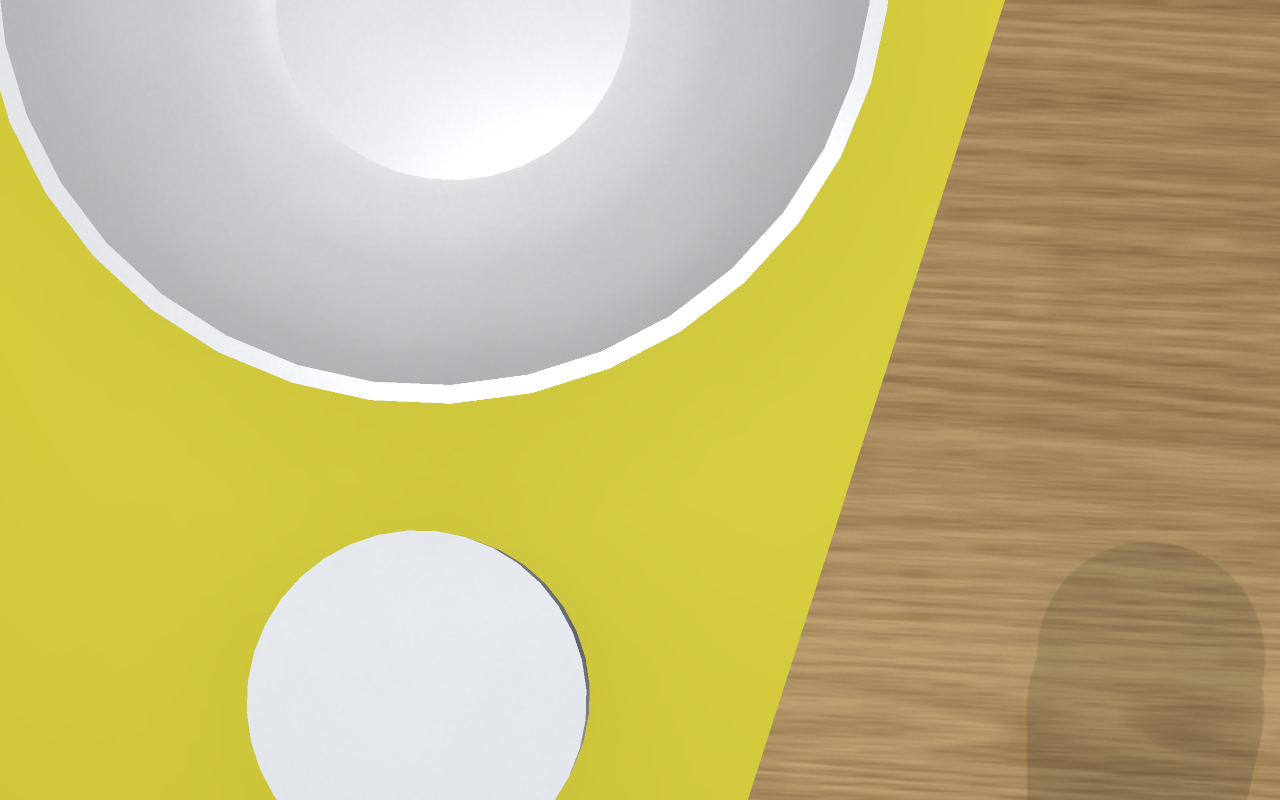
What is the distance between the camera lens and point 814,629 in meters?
0.939

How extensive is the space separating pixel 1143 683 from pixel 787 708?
0.135 m

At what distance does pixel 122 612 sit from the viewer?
0.439 metres

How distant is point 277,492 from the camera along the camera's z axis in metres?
0.441

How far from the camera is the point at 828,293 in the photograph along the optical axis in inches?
17.45

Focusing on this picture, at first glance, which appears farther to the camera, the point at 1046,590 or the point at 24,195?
the point at 1046,590

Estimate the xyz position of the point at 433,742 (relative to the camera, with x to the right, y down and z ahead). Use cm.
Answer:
(-3.5, 5.8, 41.7)

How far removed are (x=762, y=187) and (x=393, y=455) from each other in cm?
8.3

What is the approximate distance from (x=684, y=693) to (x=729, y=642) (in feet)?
0.039

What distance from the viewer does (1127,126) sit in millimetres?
954

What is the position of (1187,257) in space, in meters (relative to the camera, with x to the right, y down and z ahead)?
(0.209, -0.055, 0.950)

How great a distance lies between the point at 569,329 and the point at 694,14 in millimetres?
66

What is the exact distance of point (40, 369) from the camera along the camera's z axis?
1.454 feet

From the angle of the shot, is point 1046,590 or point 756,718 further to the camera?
point 1046,590

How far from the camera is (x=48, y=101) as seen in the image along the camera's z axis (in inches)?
16.18

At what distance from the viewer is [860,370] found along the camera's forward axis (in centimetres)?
44.2

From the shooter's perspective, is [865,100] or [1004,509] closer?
[865,100]

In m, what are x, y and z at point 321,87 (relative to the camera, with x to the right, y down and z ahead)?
(-0.057, -0.056, 0.443)

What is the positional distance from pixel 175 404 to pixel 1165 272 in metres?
0.583

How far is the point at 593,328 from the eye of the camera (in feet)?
1.349

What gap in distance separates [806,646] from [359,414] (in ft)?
1.697
